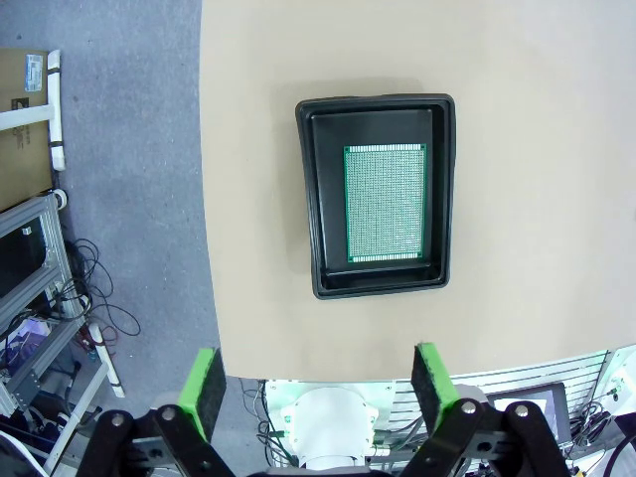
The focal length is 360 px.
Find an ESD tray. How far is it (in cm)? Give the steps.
Position in the image: (309, 199)
Edges: (307, 200), (452, 186)
Size in pixels = sqrt((452 - 307)^2 + (200 - 186)^2) = 146 px
True size ≈ 13.4 cm
Depth = focal length * true size / size in pixels = 360 * 13.4 / 146 = 33.0 cm
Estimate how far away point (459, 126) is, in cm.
32.0
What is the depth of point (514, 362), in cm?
44.0
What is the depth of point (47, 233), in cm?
112.1
